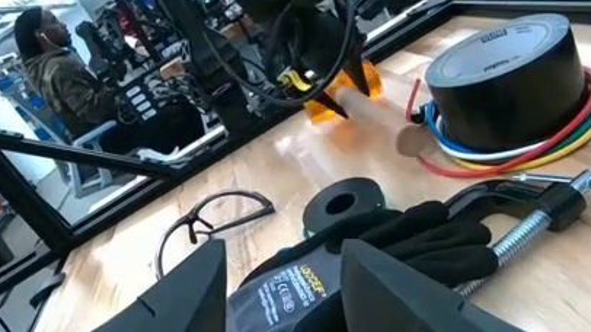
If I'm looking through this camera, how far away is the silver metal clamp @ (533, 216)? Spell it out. thirty-one centimetres
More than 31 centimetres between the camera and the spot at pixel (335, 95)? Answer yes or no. yes
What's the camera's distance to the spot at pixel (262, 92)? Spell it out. fifty-two centimetres
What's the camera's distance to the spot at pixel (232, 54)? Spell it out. sixty-nine centimetres
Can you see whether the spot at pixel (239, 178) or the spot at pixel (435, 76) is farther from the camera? the spot at pixel (239, 178)
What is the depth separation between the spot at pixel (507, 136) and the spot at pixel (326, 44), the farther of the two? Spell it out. eight centimetres
